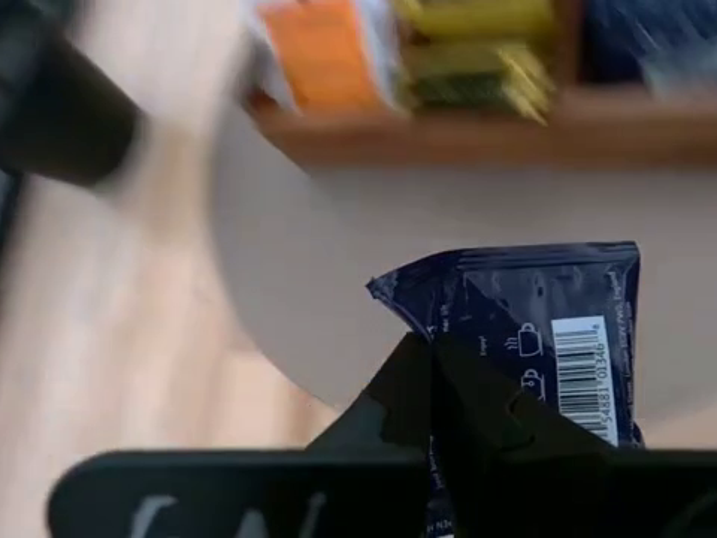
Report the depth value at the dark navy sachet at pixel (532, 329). 0.109 meters
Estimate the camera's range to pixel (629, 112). 0.179 meters
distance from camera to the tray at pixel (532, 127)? 0.203 meters
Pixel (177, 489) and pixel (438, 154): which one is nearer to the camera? pixel (177, 489)
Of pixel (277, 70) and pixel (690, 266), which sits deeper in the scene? pixel (277, 70)
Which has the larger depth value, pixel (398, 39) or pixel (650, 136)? pixel (398, 39)
